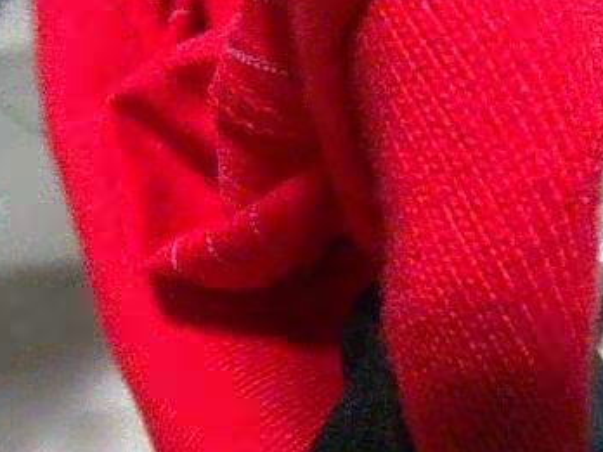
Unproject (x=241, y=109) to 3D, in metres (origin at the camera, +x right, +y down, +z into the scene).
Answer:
(-0.007, -0.014, 0.090)

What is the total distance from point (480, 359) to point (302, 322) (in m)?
0.055

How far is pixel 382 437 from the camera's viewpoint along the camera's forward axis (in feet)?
0.206

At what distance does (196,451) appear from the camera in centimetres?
10.4

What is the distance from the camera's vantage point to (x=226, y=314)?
111 mm

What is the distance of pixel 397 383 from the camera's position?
6.0 cm

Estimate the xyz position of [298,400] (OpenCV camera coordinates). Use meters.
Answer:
(0.000, 0.026, 0.103)

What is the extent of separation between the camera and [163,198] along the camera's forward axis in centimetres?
12.6

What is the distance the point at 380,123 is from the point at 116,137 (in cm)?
8.2

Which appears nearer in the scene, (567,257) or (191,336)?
(567,257)

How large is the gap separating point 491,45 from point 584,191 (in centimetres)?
1.3

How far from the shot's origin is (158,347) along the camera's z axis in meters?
0.114

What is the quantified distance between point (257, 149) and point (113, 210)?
4.5 cm

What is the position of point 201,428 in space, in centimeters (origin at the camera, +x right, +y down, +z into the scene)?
(-1.5, 3.1, 10.6)

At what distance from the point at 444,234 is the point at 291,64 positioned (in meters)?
0.034

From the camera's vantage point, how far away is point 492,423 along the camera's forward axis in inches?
2.08

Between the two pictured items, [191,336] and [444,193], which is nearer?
[444,193]

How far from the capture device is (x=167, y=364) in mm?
113

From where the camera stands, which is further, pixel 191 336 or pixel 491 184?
pixel 191 336

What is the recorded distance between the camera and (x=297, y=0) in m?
0.069
